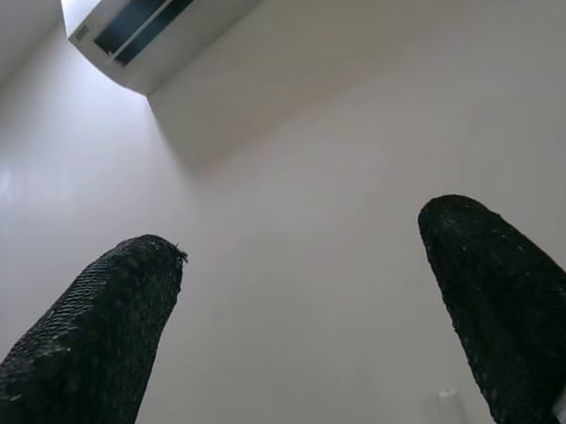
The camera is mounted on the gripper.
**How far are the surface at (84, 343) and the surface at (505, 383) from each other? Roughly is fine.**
Around 7 centimeters, point to point.

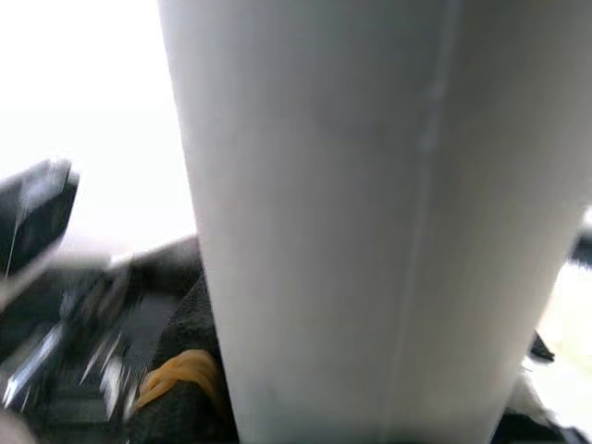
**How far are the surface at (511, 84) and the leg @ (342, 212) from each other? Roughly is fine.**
Around 2 centimeters, point to point.

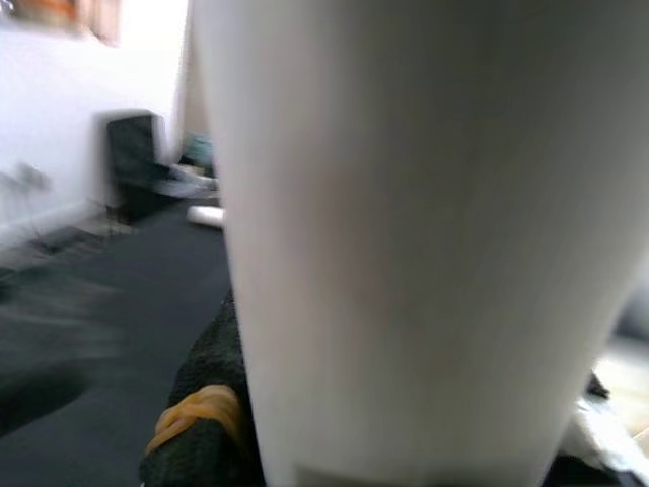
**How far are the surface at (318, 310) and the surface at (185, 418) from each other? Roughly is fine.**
Around 3 centimeters, point to point.

